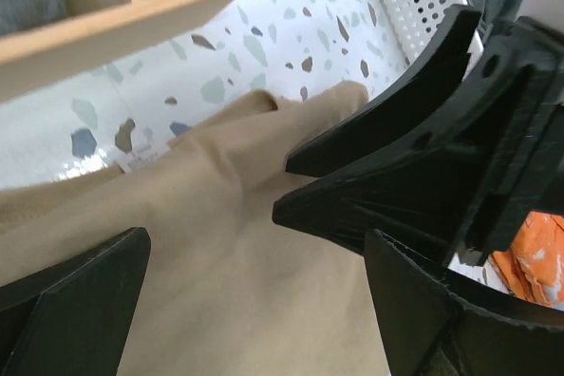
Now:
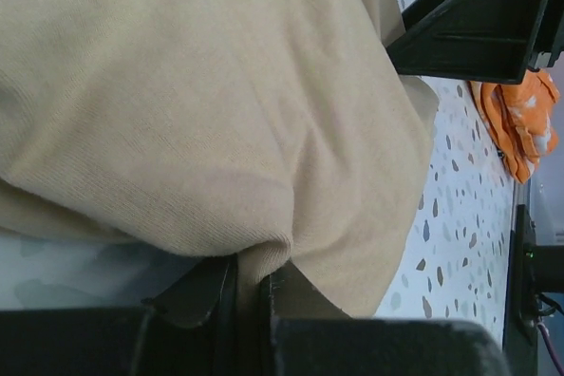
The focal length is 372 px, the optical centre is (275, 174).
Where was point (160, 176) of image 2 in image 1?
out of view
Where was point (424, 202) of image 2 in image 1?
hidden
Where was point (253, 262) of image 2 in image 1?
on the gripper
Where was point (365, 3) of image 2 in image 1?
hidden
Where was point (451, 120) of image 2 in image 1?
hidden
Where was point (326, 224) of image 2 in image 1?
out of view
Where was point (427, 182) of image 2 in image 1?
hidden
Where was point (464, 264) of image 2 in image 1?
out of view
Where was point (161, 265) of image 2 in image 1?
out of view
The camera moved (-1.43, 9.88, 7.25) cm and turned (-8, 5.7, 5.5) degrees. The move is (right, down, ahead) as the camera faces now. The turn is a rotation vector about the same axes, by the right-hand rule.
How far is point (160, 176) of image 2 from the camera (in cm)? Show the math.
Same point in image 1: out of view, so can't triangulate
Depth ≈ 9.8 cm
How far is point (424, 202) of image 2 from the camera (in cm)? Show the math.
Same point in image 1: hidden, so can't triangulate
Depth ≈ 30.7 cm
